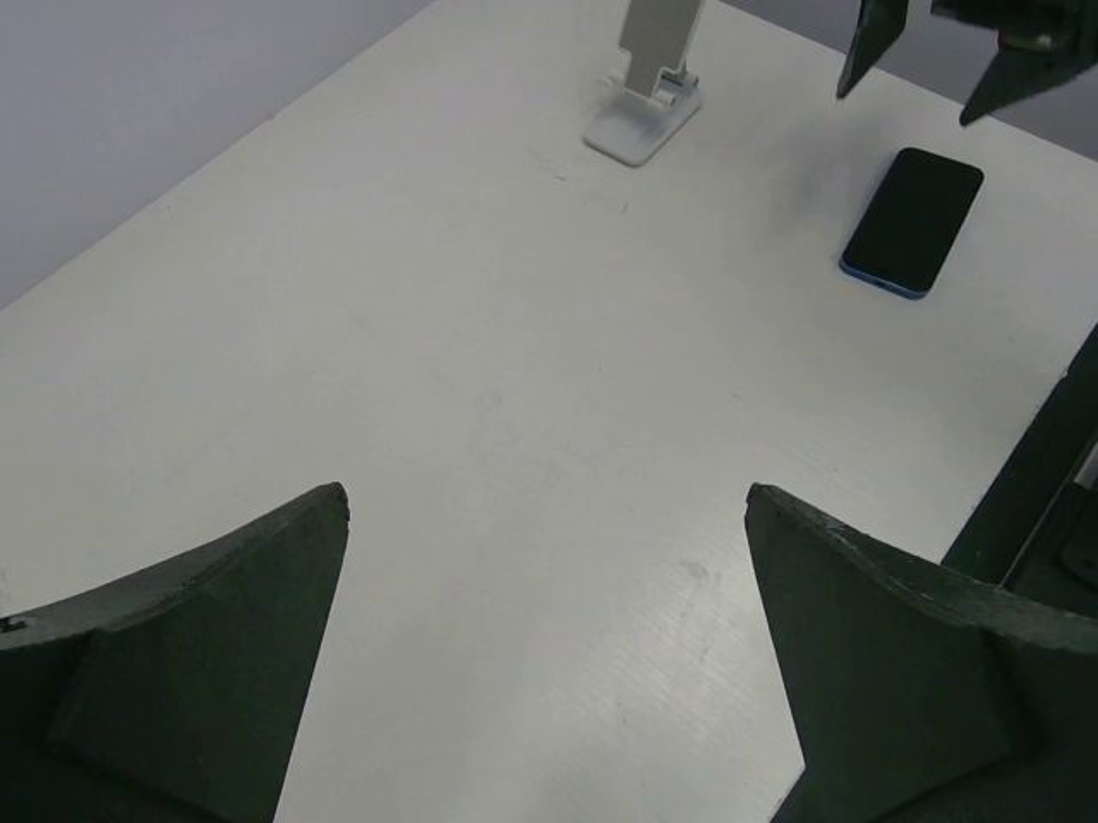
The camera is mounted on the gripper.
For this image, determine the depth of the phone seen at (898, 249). 52.3 cm
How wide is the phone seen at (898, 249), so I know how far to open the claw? 7.0 cm
